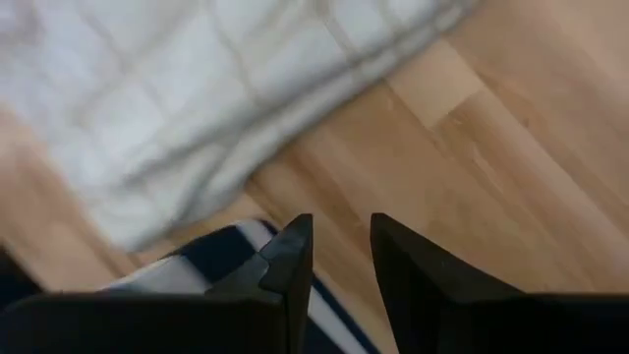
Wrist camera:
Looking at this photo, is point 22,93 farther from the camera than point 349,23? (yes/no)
Yes
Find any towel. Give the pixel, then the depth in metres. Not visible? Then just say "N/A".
147,108, 0.25 m
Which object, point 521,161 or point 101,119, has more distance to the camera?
Point 101,119
